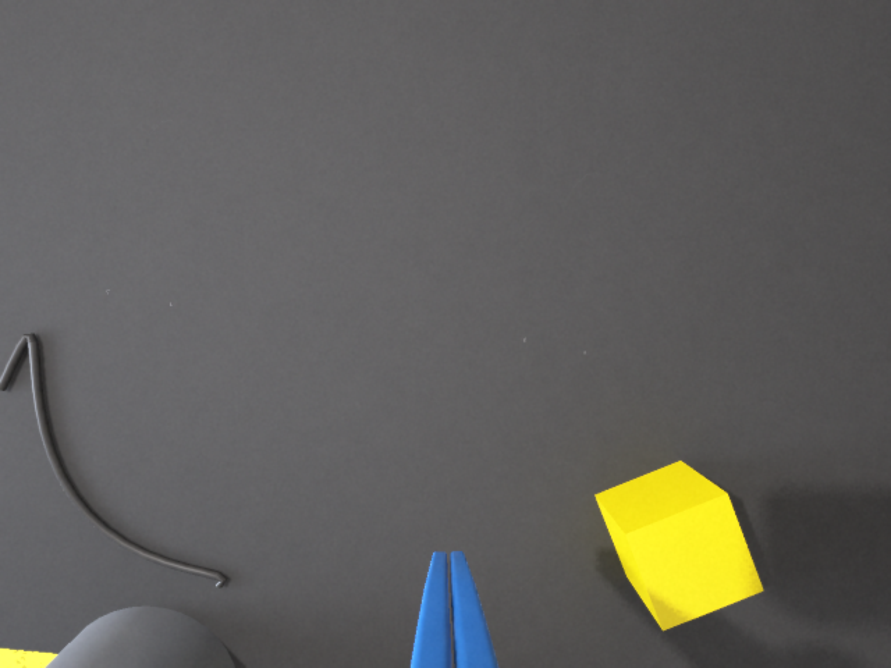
[request] how far the cube from gripper fingers
[reply] The cube sits 5.1 in from the gripper's fingertips.
[request] Determine whether pixel (351, 131) is positioned to the right of the gripper in the frame.
[reply] No
[request] In end-effector terms, how much left/right and up/down until the tool tip points at pixel (585, 105)?
[reply] The gripper is lined up with pixel (585, 105) once it moves 2.6 in right and 5.9 in up.
[request] how far is pixel (196, 567) off the gripper centerline, left or right?
[reply] In the left-right direction, pixel (196, 567) is displaced from the claw by 4.6 in left.
[request] how far forward along the tool axis is pixel (196, 567) relative to the finger tips
[reply] Measured along the approach axis, the fingertips are short of pixel (196, 567) by 4.8 in.
[request] Tell me how much farther the gripper must advance to line up with pixel (585, 105).
[reply] Measured along the approach axis, the fingertips are short of pixel (585, 105) by 5.2 in.
[request] Is the gripper going to be short of pixel (351, 131) even after moving 3.8 in in the direction it points?
[reply] Yes
